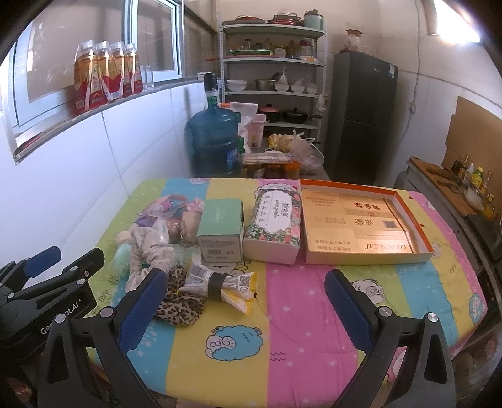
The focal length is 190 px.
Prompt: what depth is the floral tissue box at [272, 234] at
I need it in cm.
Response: about 28.5 cm

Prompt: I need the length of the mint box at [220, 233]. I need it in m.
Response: about 0.106 m

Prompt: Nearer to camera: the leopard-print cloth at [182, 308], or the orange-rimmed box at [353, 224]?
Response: the leopard-print cloth

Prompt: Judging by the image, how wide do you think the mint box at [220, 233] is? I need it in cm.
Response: about 6.9 cm

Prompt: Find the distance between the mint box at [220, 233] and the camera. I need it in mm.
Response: about 278 mm

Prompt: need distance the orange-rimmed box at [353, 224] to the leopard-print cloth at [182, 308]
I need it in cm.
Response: about 36.0 cm

